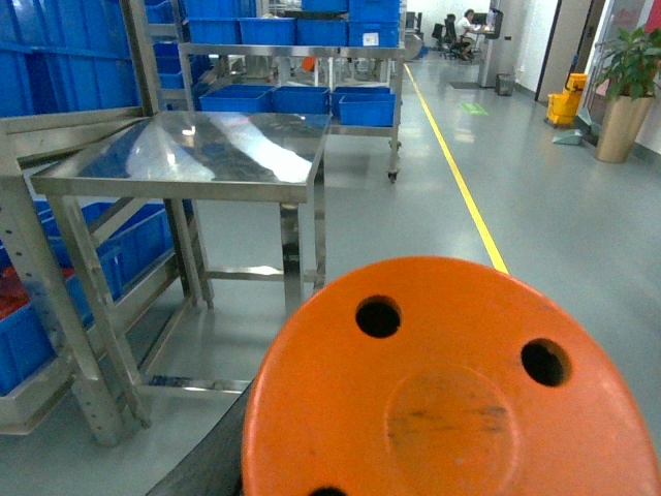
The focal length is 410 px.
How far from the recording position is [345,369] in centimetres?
7.4

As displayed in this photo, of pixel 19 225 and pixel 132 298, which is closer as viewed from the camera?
pixel 19 225

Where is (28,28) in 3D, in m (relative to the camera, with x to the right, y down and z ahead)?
(-0.714, -0.531, 0.953)

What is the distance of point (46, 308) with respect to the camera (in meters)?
0.882

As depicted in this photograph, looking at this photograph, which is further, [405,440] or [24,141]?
[24,141]

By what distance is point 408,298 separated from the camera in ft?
0.266

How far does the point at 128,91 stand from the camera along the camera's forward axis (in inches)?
49.65

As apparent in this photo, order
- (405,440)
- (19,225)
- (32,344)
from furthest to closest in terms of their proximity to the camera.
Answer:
(32,344)
(19,225)
(405,440)

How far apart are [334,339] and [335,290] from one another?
0.033 feet

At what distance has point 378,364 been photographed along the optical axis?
0.244 ft

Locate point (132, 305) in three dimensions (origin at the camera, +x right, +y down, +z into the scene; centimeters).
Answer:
(-64.7, 14.9, 130.2)

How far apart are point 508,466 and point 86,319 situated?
50.85 inches

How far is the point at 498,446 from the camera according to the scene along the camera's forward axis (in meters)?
0.065

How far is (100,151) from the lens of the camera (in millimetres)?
938

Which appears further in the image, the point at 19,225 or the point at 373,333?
the point at 19,225

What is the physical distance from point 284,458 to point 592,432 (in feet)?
0.160

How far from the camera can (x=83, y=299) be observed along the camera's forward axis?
3.616 feet

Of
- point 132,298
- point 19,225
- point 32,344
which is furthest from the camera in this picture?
point 132,298

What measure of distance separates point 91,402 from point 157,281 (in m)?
0.507

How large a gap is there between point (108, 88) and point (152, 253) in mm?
590

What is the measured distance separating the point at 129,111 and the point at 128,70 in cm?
13.2

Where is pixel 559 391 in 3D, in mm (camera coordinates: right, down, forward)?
(38, 23, 70)

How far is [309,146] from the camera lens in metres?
1.005
